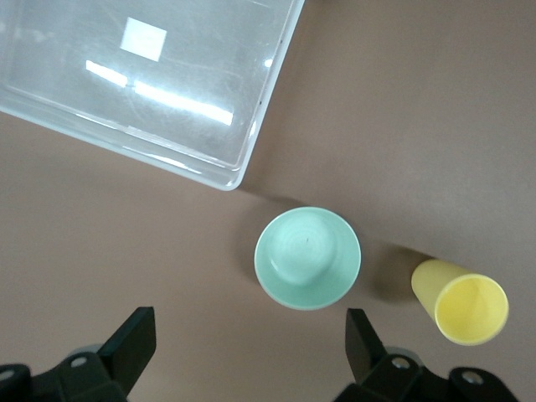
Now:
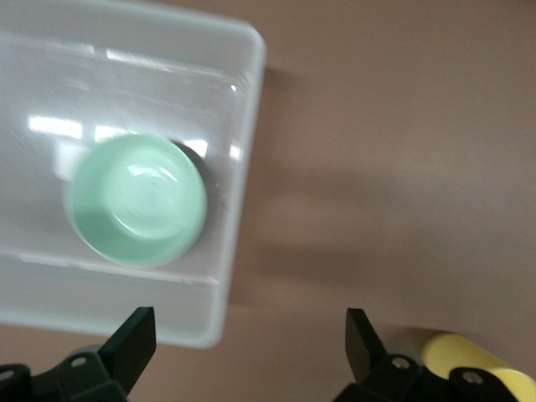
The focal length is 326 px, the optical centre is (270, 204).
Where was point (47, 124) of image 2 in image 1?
out of view
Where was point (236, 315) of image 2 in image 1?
[248, 203]
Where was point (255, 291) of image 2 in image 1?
[269, 184]
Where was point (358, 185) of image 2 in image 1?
[379, 104]
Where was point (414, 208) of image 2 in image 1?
[427, 135]
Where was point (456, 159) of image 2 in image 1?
[473, 97]
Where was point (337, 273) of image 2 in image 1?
[345, 182]
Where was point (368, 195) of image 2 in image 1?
[386, 115]
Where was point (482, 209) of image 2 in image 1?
[489, 150]
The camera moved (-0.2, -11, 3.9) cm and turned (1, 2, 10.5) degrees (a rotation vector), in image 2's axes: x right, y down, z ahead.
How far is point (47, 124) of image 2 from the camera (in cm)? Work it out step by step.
Same point in image 1: out of view, so can't triangulate
Depth ≈ 31.6 cm
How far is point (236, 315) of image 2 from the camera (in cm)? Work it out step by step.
Same point in image 1: (248, 203)
Lens distortion: small
Corrected for the turn = (248, 203) rotated by (-1, -2, -10.5) degrees = (237, 214)
Disparity in y = 214 − 315 = -101 px
Pixels from centre = 214 − 204 = 10 px
Depth = (focal length × move down − pixels from centre × move ahead) / disparity = (326 × (-11) − 10 × 3.9) / (-101) = (-3586 − 39) / (-101) = -3625 / (-101) = 35.9 cm
